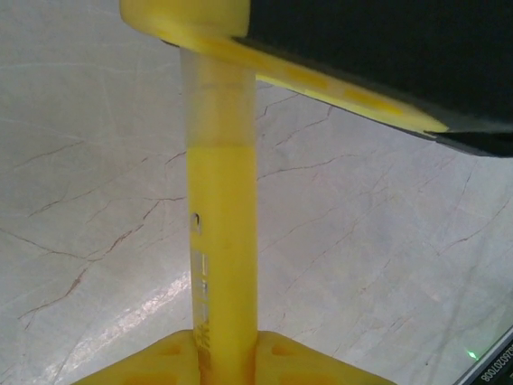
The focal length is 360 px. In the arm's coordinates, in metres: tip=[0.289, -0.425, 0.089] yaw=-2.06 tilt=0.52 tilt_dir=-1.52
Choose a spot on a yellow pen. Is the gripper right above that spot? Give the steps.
Yellow pen: pixel (222, 272)
Spot straight below the gripper: (157, 274)
Error right in the picture ≈ -0.006 m (as if seen from straight overhead; perspective puts the point's pixel right of the landing spot)
Error up in the picture ≈ 0.026 m
Picture right, in the arm's axes = (cos(yaw), sin(yaw)) = (cos(-2.06), sin(-2.06)) = (-0.470, -0.883)
Picture up, in the arm's axes = (-sin(yaw), cos(yaw)) = (0.883, -0.470)
Move = error right × picture right + error up × picture up = -0.006 × (-0.470, -0.883) + 0.026 × (0.883, -0.470) = (0.026, -0.007) m
Goal = tip + move = (0.289, -0.425) + (0.026, -0.007) = (0.315, -0.432) m
Distance to move = √(0.026² + (-0.007)²) = 0.027 m
Lined up (within 0.02 m)? 0.027 ≥ 0.02, so no
